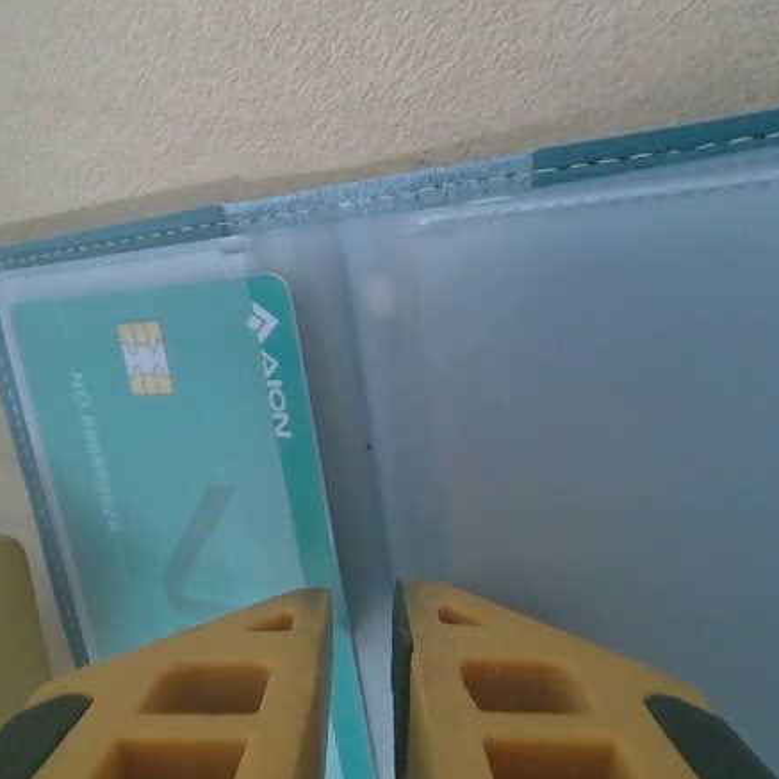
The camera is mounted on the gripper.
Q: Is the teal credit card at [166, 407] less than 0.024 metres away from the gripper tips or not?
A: No.
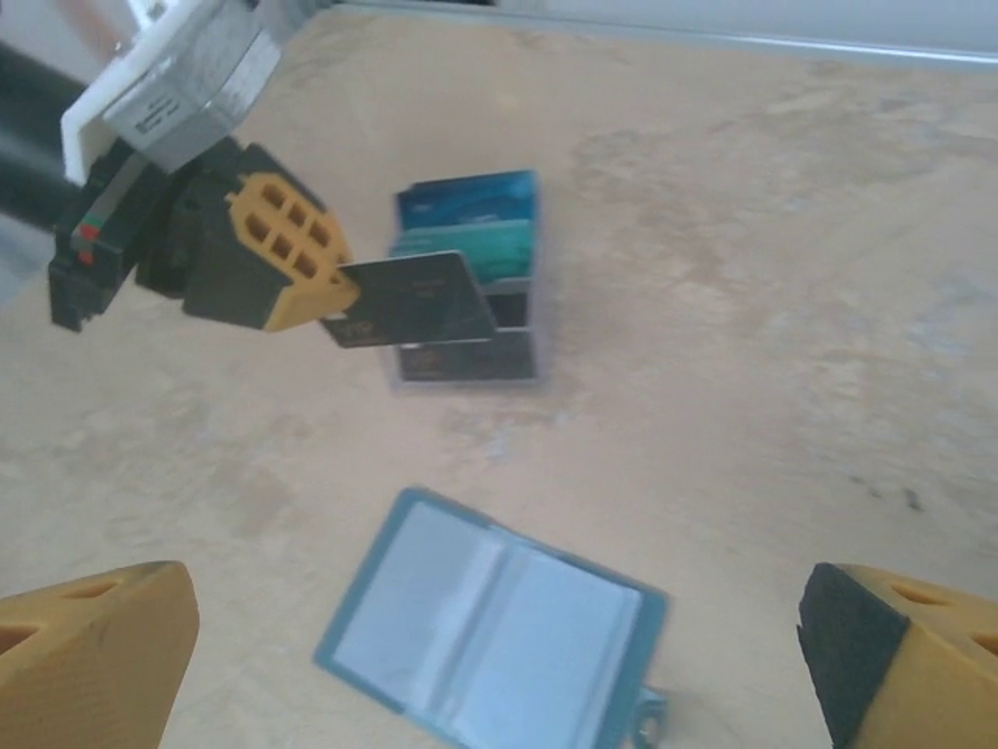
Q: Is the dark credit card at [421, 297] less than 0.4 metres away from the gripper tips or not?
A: Yes.
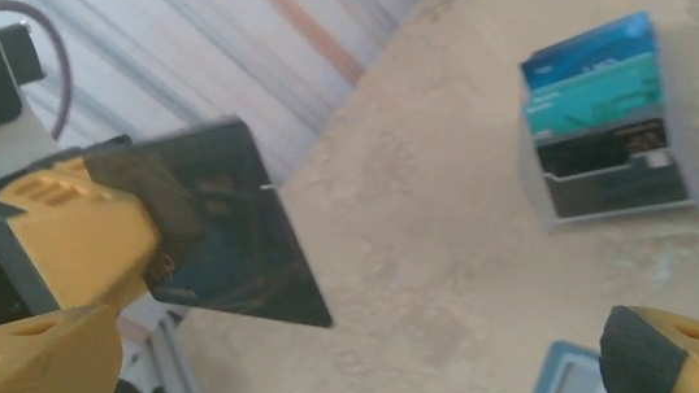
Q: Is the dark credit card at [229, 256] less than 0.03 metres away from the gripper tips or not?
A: No.
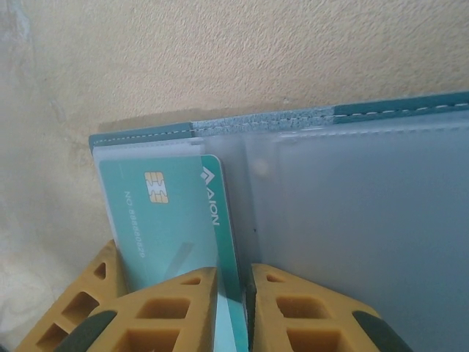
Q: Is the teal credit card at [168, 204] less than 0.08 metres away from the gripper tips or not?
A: Yes.
